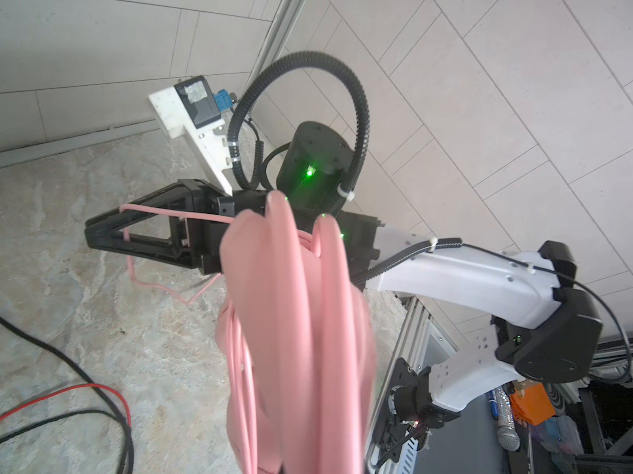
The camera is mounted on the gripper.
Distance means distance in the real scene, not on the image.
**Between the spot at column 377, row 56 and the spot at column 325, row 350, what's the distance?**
About 66.1 cm.

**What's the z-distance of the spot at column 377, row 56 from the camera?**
About 59.0 cm.

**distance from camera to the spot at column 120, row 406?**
About 33.0 cm.

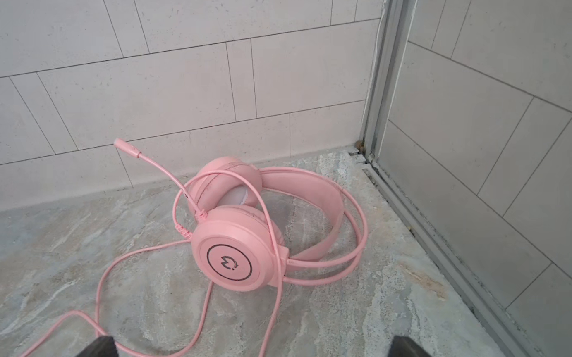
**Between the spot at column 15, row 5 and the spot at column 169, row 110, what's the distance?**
About 21.6 cm.

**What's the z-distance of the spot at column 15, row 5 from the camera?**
About 31.8 cm.

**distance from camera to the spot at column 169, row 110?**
About 44.8 cm.

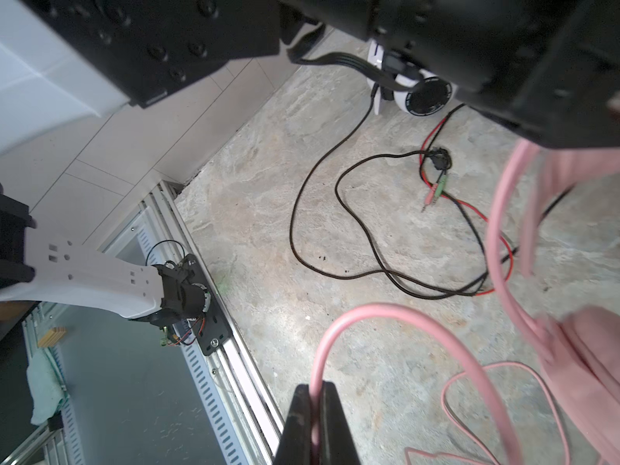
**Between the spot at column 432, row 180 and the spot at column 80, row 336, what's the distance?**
About 86.8 cm.

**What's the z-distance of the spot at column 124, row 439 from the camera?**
About 53.0 cm.

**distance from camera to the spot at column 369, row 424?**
About 37.9 cm.

